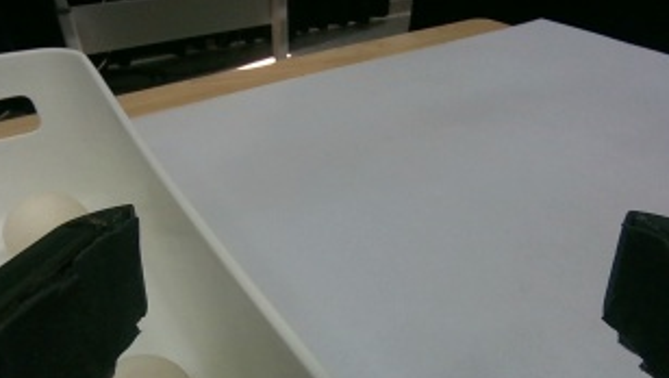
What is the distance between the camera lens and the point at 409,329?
223 millimetres

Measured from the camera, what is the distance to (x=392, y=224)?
28.8 cm

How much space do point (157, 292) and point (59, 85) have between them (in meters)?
0.12

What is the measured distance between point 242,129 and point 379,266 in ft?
0.60

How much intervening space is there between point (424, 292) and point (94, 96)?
0.19m

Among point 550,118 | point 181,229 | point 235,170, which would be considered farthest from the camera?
point 550,118

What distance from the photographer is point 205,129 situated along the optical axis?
379 mm

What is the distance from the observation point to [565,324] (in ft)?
0.75

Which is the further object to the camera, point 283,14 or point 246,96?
point 283,14

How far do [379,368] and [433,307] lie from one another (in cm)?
4.7

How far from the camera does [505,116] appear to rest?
1.369ft

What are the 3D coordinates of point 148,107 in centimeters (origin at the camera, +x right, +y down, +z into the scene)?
(-17.7, -7.8, 45.2)

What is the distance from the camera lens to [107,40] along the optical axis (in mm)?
1616

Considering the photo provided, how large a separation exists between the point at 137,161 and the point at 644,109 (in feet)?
1.47

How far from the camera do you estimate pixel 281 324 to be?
0.349 feet

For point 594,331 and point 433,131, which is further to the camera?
point 433,131

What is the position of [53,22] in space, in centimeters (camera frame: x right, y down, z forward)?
(-91.1, -53.7, 153.1)

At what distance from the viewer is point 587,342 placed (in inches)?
8.71

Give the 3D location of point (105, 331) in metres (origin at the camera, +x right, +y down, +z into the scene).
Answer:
(-0.037, 0.023, 0.074)

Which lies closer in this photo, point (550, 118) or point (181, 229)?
point (181, 229)

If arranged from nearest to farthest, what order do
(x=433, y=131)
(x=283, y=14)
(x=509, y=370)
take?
(x=509, y=370)
(x=433, y=131)
(x=283, y=14)

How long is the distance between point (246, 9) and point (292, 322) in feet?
6.06

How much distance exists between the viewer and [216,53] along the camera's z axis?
7.450 ft
